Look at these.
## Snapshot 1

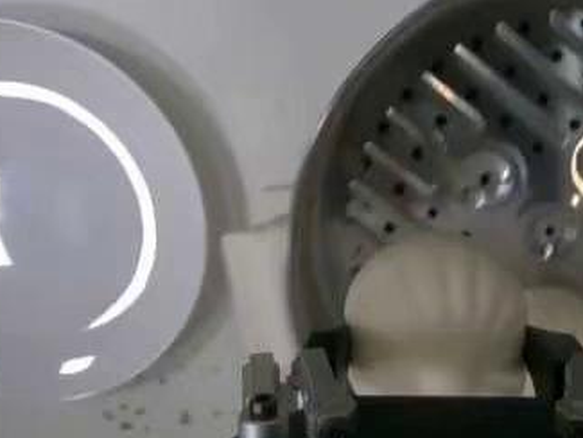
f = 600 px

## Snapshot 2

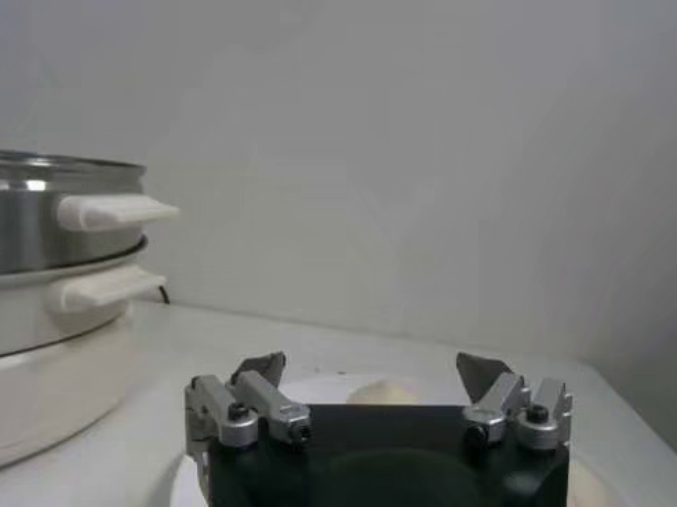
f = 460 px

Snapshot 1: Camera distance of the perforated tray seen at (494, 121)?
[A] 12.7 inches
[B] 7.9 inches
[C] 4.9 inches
A
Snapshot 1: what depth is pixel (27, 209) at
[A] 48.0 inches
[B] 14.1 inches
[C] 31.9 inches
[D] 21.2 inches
D
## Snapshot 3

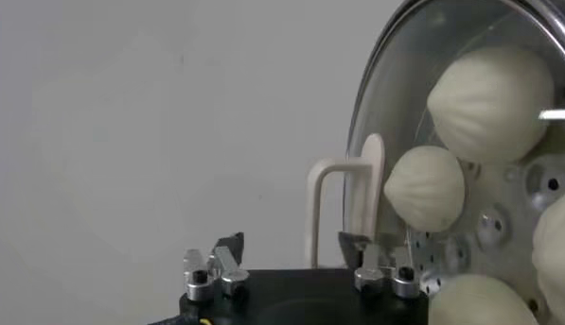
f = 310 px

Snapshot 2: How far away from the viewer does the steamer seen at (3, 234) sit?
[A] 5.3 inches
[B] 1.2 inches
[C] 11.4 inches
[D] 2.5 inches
C
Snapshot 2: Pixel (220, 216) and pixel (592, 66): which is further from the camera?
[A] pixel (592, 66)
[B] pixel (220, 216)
B
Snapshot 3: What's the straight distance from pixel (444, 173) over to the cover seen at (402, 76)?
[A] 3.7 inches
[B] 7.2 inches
A
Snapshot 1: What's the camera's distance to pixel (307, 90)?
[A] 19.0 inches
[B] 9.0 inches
A
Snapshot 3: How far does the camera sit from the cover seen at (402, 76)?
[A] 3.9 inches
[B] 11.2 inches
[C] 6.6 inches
B
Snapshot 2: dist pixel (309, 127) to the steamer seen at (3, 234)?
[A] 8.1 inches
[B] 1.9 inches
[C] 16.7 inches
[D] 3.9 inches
C
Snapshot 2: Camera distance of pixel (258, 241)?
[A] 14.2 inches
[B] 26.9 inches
B
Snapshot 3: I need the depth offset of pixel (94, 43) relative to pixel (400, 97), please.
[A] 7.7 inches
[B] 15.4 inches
A
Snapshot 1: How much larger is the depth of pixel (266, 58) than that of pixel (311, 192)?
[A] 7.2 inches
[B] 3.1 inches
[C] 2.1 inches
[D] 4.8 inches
A
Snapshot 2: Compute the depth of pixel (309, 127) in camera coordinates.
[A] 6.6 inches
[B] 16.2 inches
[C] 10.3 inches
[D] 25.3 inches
D
